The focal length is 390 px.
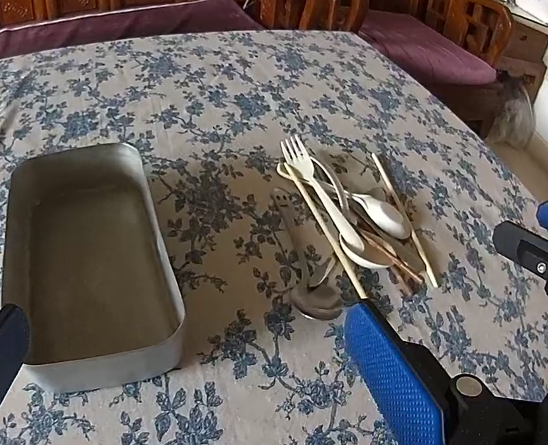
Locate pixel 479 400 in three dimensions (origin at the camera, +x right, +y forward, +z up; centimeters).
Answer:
(4.8, 7.2, -4.0)

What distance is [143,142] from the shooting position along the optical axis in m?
0.427

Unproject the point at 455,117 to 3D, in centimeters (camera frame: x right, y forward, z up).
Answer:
(31.7, 59.8, 16.7)

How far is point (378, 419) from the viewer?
0.258 meters

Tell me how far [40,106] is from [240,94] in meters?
0.285

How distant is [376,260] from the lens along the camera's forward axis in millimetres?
329

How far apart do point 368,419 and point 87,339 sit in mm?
218

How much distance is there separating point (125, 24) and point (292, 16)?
47.8cm

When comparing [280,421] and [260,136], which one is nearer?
[280,421]

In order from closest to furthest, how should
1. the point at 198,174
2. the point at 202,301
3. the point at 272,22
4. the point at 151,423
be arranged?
the point at 151,423, the point at 202,301, the point at 198,174, the point at 272,22

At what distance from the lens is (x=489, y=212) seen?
0.442 meters

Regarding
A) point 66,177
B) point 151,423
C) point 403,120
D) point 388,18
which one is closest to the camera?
point 151,423

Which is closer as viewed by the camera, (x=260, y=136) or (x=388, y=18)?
(x=260, y=136)

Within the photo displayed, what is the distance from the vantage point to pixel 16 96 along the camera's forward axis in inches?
18.22

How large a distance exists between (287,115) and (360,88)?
0.174 metres

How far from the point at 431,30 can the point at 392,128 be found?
43.04 inches

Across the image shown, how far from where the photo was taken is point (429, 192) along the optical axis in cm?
44.7

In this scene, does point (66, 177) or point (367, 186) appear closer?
point (66, 177)

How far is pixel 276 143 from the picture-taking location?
1.518 feet

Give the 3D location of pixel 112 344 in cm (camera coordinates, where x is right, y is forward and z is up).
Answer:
(-11.5, 26.2, -9.3)

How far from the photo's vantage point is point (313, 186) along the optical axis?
38.9 centimetres

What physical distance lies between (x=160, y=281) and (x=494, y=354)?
310mm

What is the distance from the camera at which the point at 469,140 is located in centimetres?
55.4
